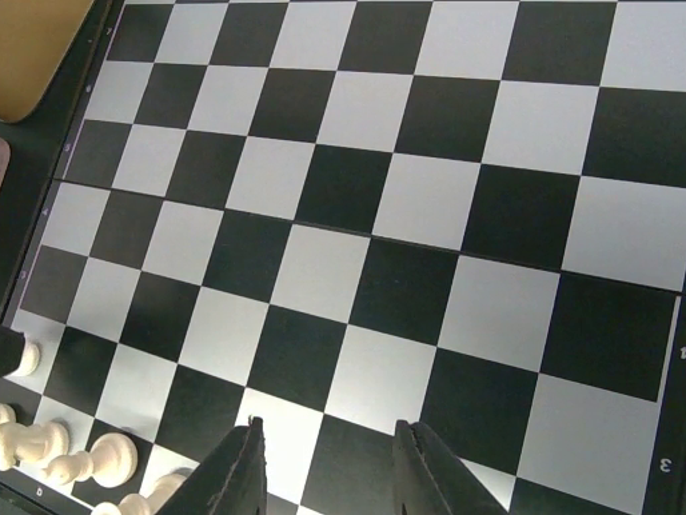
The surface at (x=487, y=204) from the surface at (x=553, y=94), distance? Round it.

4 centimetres.

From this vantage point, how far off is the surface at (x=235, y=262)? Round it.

20 centimetres.

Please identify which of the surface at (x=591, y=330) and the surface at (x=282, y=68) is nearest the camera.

The surface at (x=591, y=330).

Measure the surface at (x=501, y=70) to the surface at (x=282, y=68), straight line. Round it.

9 centimetres.

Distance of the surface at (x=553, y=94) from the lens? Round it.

18 centimetres.

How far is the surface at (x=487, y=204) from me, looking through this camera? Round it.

18 centimetres.

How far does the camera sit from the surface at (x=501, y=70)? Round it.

19 centimetres.

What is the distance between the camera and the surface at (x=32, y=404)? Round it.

22 centimetres.

